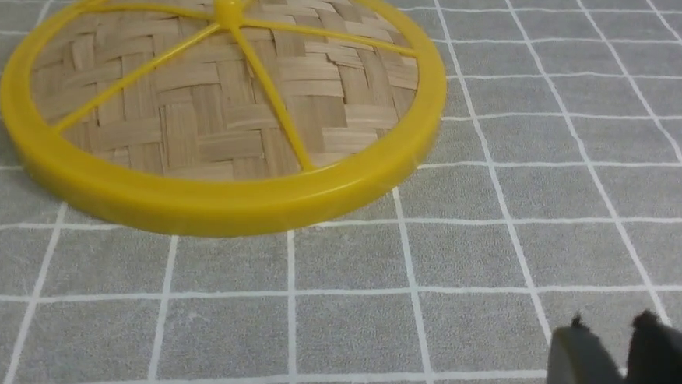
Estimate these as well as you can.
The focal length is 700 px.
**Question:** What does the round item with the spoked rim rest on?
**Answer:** It rests on a grey surface with a white grid pattern.

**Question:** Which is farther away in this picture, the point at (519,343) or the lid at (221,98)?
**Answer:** The lid at (221,98)

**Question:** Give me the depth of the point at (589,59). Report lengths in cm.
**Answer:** Approximately 42.0 cm

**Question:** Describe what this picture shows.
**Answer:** A round woven item with a yellow rim and spokes sits on a grey checked surface, with dark gripper tips at the lower right corner.

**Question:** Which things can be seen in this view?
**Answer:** A round yellow-rimmed woven item, a grey and white checked surface, and the dark tips of a gripper are in view.

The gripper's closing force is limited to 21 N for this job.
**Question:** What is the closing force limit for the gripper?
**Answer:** 21 N

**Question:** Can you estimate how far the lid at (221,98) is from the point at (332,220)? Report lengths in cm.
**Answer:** Approximately 7.5 cm

